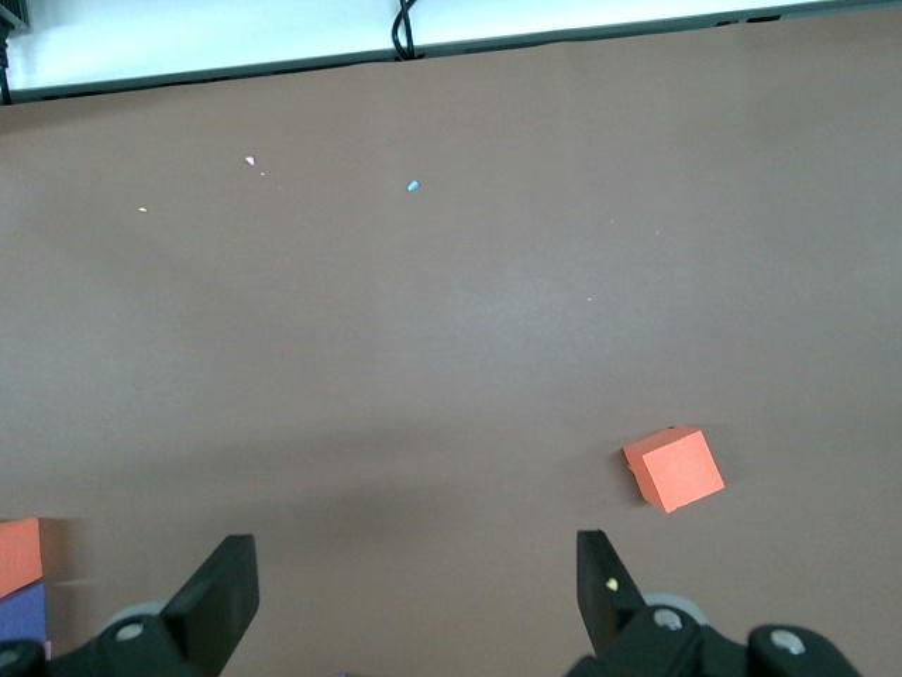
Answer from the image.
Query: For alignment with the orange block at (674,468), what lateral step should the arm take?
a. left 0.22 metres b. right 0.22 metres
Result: b
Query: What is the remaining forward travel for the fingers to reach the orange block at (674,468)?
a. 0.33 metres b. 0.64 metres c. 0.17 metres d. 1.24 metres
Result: a
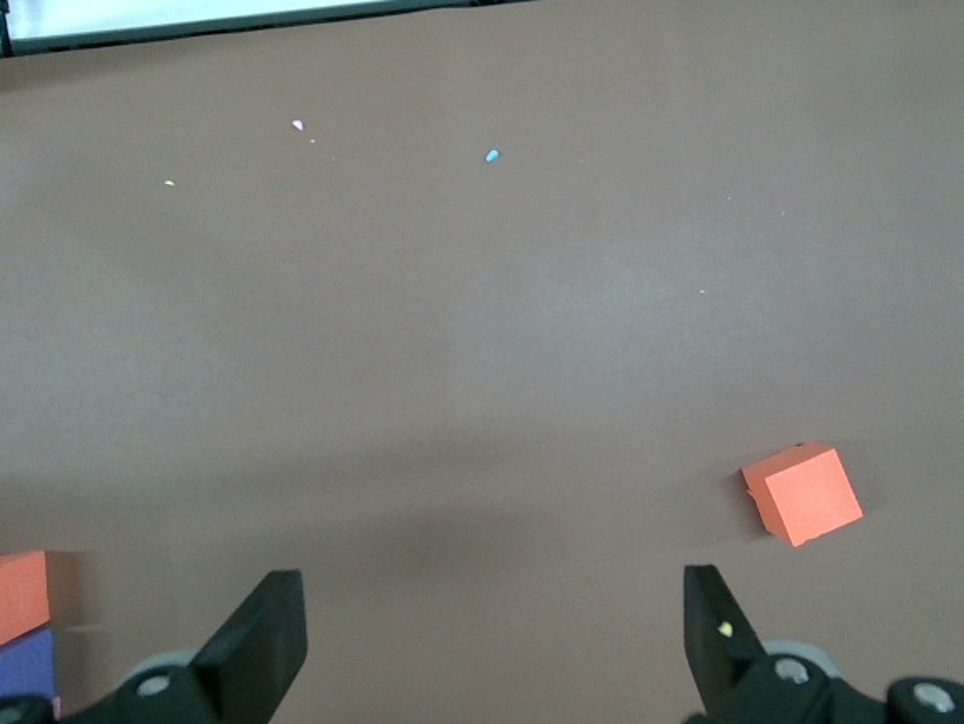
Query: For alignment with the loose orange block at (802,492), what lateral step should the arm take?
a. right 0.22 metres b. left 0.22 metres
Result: a
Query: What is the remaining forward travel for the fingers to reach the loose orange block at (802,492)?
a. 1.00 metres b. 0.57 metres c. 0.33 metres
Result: c
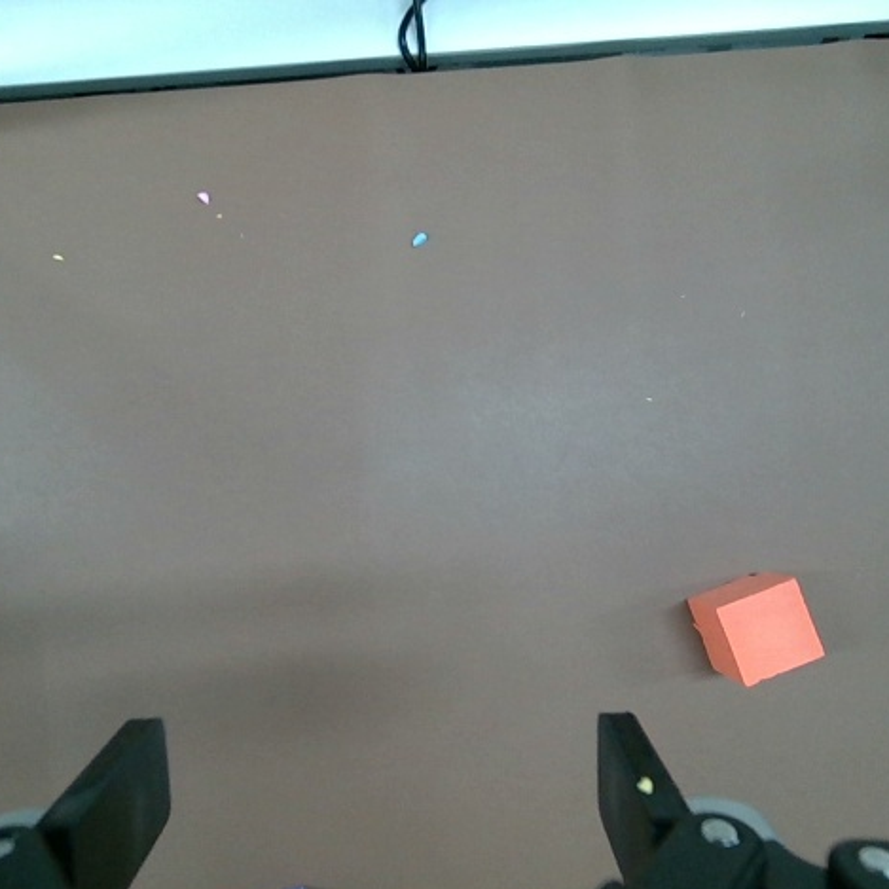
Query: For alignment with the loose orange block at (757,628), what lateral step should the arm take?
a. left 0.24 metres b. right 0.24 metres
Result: b
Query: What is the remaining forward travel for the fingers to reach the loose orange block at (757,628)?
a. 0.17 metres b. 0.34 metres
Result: b
